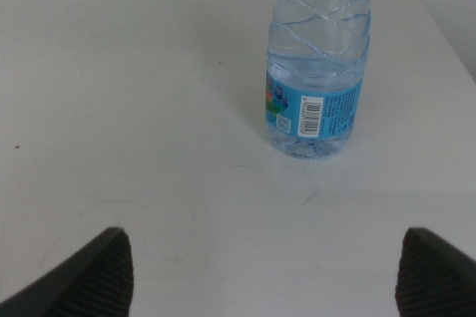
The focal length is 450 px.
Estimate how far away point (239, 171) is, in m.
0.309
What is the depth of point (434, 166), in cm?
31.6
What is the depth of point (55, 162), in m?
0.314
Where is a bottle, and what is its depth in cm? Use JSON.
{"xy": [318, 27], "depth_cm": 25.3}
